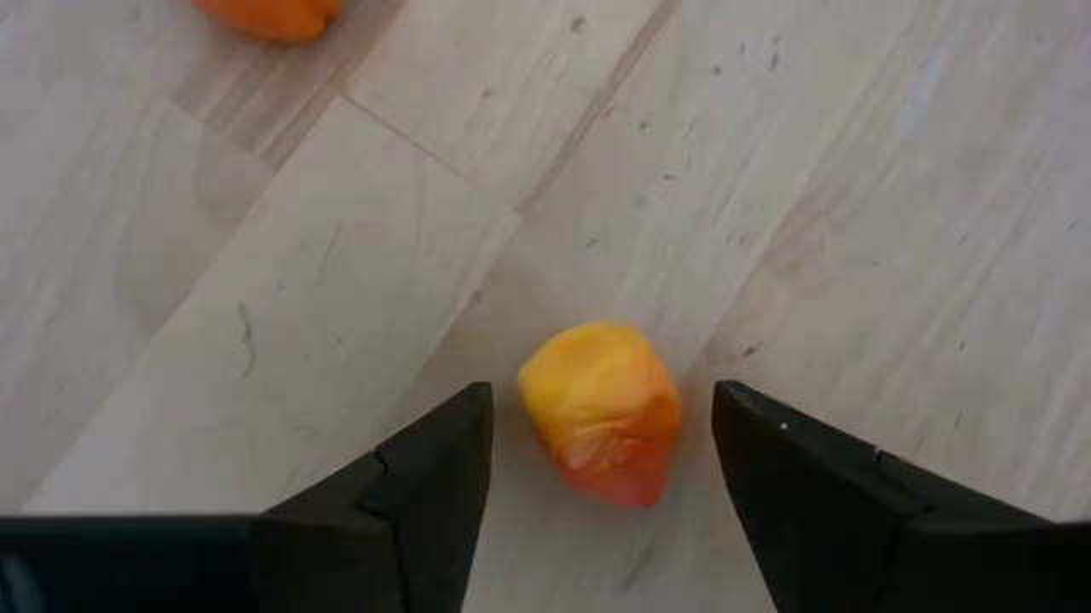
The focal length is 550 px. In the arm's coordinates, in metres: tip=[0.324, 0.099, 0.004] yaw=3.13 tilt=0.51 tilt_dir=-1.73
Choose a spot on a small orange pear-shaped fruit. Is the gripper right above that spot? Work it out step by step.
Small orange pear-shaped fruit: at (597, 385)
Going straight down, the gripper lands at: (601, 405)
Error right in the image ~ -0.004 m
Error up in the image ~ 0.004 m
Image right, in the arm's axes = (cos(yaw), sin(yaw)) = (cos(3.13), sin(3.13)) = (-1.000, 0.012)
Image up, in the arm's axes = (-sin(yaw), cos(yaw)) = (-0.012, -1.000)
Move = error right * image right + error up * image up = -0.004 * (-1.000, 0.012) + 0.004 * (-0.012, -1.000) = (0.004, -0.004) m
New position = tip + move = (0.324, 0.099) + (0.004, -0.004) = (0.328, 0.095) m
Length of the move = sqrt(0.004**2 + (-0.004)**2) = 0.006 m
Lined up (within 0.02 m)? 0.006 < 0.02, so yes
